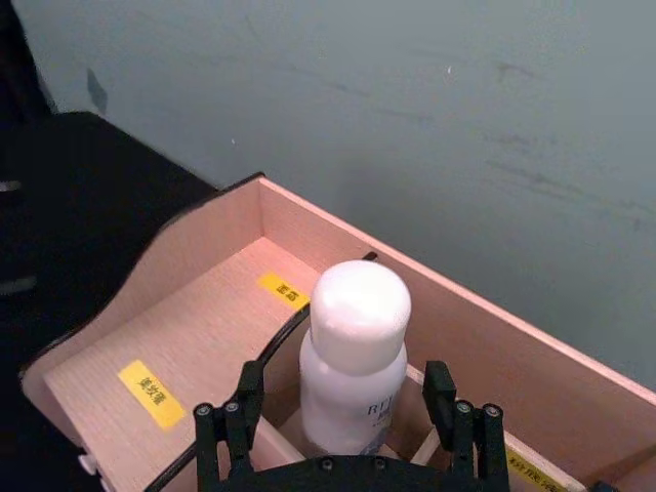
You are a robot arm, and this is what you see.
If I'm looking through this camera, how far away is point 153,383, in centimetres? Point 153,383 lies at roughly 22.9 cm from the camera.
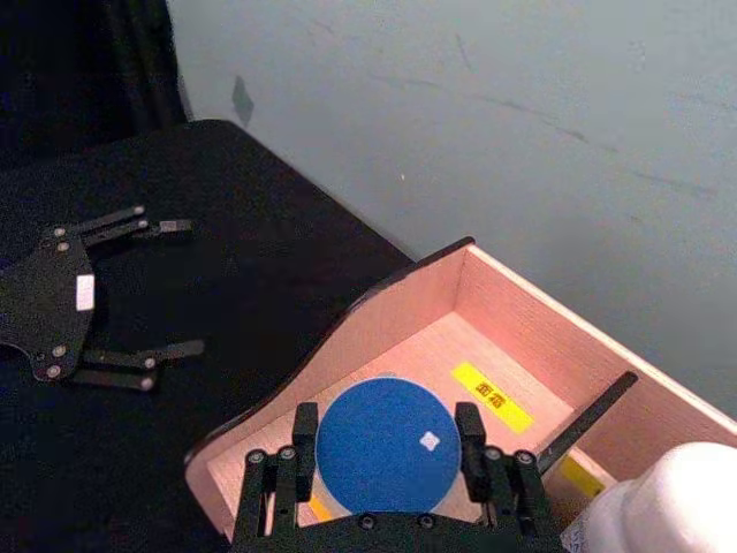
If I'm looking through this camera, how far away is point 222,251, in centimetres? Point 222,251 lies at roughly 47.0 cm from the camera.
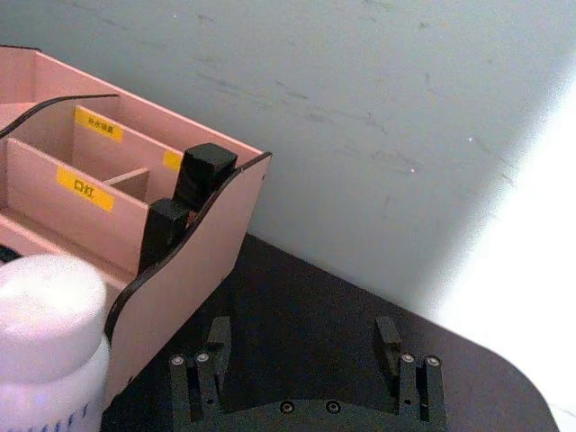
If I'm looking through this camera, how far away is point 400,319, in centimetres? Point 400,319 lies at roughly 40.1 cm from the camera.
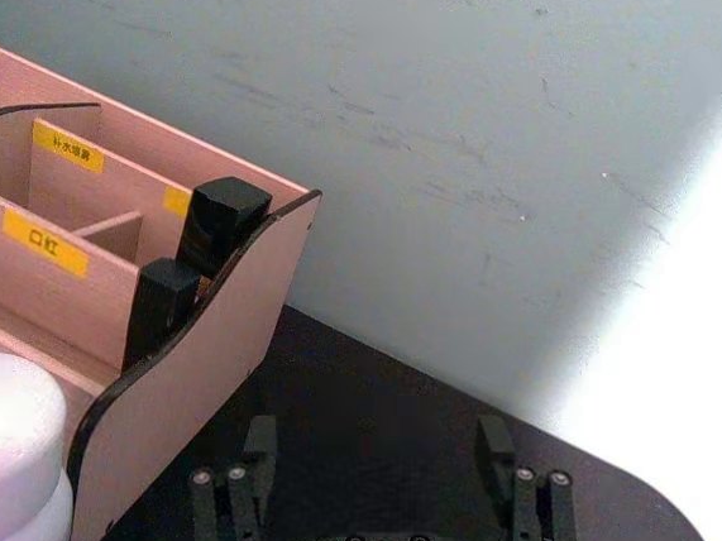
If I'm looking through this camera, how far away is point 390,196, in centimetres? Point 390,196 lies at roughly 40.1 cm from the camera.
